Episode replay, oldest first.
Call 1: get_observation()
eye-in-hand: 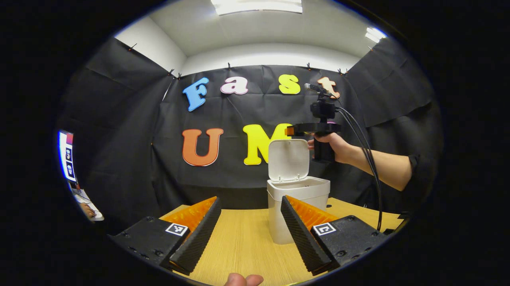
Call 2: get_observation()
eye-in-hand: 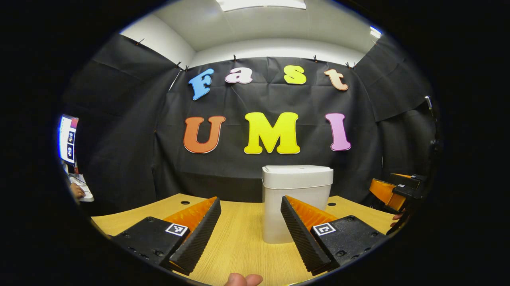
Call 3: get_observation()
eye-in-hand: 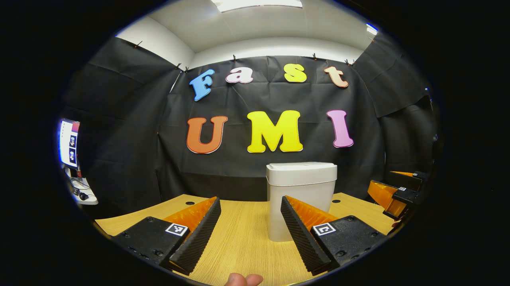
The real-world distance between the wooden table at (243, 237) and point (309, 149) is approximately 621 mm.
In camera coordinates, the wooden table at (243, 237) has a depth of 304 mm.
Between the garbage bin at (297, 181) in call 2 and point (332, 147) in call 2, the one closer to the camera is the garbage bin at (297, 181) in call 2.
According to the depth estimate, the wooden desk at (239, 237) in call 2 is 307 mm from the camera.
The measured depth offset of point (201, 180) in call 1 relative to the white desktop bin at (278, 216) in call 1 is 398 mm.
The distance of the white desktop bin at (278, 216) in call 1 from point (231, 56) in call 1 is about 1836 mm.
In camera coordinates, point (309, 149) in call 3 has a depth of 698 mm.
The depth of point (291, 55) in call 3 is 868 mm.
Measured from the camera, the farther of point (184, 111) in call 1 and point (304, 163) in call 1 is point (184, 111) in call 1.
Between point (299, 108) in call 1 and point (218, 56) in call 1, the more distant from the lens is point (218, 56) in call 1.
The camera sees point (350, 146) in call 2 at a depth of 667 mm.
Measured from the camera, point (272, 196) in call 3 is 283 mm away.
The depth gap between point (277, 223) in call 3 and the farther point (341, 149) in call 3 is 403 mm.
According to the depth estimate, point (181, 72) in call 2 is 918 mm from the camera.
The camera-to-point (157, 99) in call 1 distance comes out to 770 mm.
